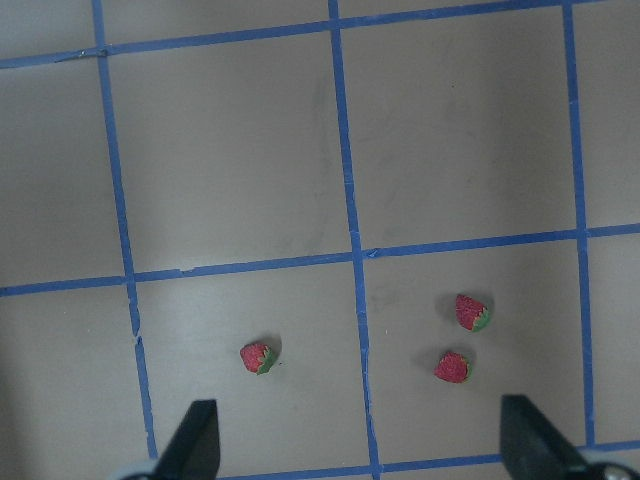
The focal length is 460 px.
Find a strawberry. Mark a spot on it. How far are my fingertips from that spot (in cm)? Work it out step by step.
Where the fingertips would meet: pixel (356, 408), depth ≈ 16.0 cm
Strawberry: pixel (472, 314), depth ≈ 46.6 cm
Forward = object depth − fingertip depth = 46.6 − 16.0 = 30.6 cm
Right of the fingertips ≈ 13.9 cm
Down from the fingertips ≈ 1.5 cm
Distance = √(forward² + right² + down²) = √(30.6² + 13.9² + 1.5²) = 33.6 cm
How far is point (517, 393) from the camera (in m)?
0.503
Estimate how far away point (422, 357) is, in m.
0.501
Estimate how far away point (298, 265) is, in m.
0.493
